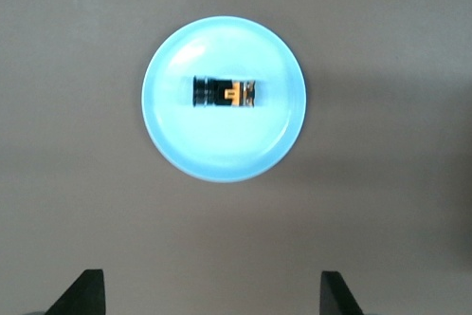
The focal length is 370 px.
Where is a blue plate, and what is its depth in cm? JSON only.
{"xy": [216, 143], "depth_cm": 43.8}
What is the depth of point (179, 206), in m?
0.462
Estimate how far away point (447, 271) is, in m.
0.486
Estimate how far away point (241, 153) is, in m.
0.441
